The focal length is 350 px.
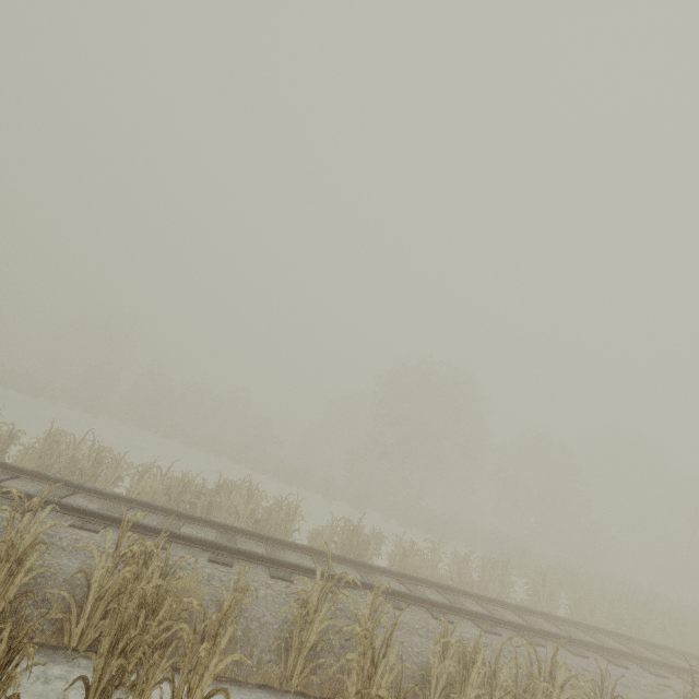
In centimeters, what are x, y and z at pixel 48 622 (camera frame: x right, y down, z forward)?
(-386, 350, 449)

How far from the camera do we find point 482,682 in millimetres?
6059

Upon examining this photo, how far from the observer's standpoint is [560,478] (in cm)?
3253

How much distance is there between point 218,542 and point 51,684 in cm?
309

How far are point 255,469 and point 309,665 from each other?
25.6 m

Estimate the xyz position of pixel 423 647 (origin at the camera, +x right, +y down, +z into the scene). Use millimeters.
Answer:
(1343, 5422, 6367)

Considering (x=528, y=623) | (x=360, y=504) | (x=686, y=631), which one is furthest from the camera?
(x=360, y=504)

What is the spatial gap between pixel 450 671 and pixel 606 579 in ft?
65.7

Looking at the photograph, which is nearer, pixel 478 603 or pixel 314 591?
pixel 314 591

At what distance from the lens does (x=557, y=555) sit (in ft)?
80.7

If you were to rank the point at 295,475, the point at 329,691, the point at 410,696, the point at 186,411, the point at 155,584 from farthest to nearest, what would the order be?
the point at 186,411 → the point at 295,475 → the point at 410,696 → the point at 329,691 → the point at 155,584

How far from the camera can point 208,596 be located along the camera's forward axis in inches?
221

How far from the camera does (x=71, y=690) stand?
4.14 meters

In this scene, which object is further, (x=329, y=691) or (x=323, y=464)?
(x=323, y=464)

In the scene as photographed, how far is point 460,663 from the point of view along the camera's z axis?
4.98 metres

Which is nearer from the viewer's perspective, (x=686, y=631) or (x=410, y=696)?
(x=410, y=696)

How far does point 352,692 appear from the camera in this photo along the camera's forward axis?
4637mm

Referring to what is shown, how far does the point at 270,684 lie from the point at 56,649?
2.76 metres

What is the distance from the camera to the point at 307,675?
502 cm
